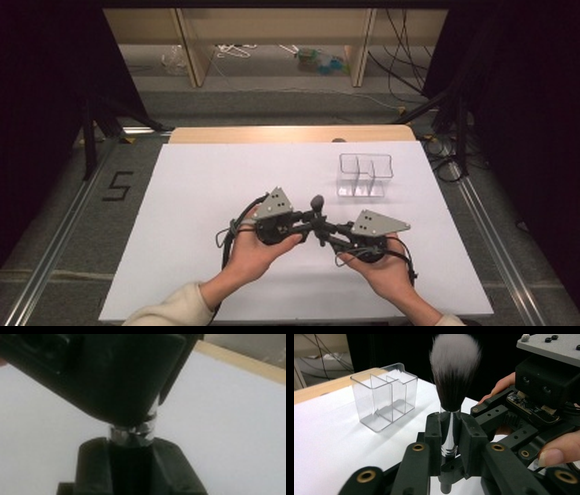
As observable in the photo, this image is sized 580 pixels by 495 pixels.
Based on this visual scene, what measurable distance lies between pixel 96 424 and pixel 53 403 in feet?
0.224

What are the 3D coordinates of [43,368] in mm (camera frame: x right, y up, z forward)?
(-21, 10, 68)

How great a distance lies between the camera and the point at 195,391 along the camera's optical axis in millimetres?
425

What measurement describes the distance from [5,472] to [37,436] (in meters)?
0.059

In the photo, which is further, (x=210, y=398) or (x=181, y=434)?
(x=210, y=398)

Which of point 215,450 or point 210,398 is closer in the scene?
point 215,450

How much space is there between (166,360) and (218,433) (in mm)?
289

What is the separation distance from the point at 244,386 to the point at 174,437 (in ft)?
0.511

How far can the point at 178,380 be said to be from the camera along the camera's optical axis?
449 millimetres

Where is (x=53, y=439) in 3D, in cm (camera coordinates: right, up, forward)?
(-8.8, -2.5, 31.9)

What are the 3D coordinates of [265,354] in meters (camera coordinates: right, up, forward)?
(0.757, 0.371, 2.238)

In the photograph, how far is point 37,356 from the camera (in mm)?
67

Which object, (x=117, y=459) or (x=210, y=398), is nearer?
(x=117, y=459)

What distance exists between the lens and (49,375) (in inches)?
2.75

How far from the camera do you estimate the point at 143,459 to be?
0.090 m

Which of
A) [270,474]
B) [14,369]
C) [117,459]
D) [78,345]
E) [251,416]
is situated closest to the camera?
[78,345]

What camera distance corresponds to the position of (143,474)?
9.1cm

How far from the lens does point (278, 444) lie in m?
0.336

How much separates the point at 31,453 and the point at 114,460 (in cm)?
23.1

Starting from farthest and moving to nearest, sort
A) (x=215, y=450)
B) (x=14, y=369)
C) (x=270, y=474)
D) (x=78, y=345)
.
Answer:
(x=14, y=369) > (x=215, y=450) > (x=270, y=474) > (x=78, y=345)

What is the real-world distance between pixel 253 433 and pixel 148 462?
280mm

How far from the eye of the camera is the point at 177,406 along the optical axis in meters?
0.391

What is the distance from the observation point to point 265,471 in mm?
298
